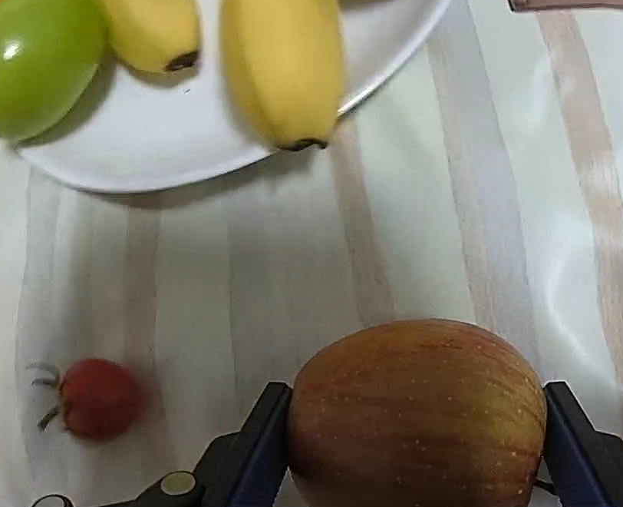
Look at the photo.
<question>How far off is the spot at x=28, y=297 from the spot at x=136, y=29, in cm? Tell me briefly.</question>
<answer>About 9.5 cm apart.</answer>
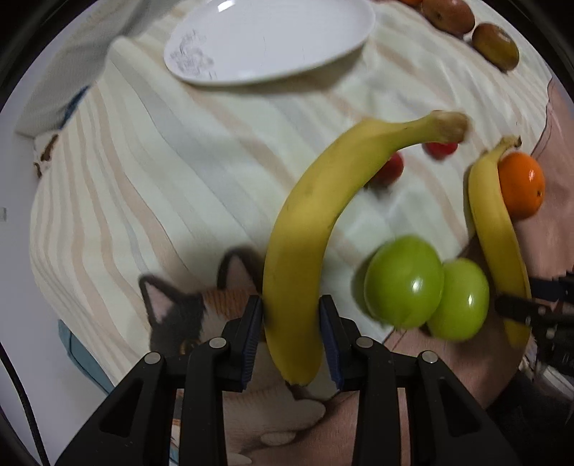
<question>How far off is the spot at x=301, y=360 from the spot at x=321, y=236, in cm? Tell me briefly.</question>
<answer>About 6.5 cm apart.</answer>
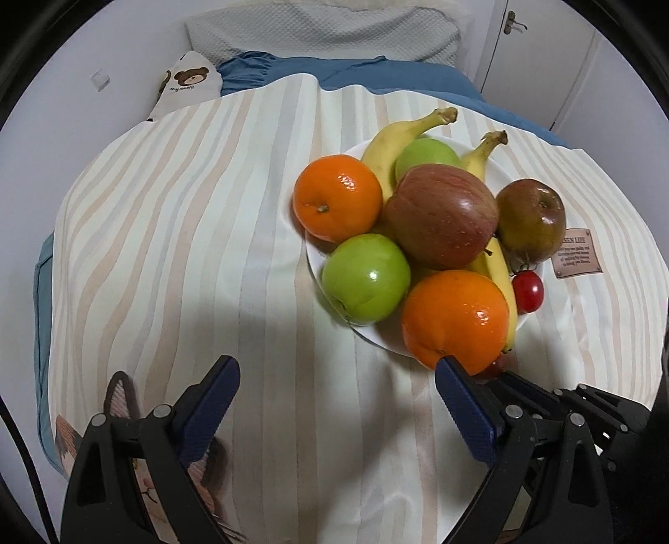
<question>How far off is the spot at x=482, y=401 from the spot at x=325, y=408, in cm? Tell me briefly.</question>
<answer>About 8.9 cm apart.</answer>
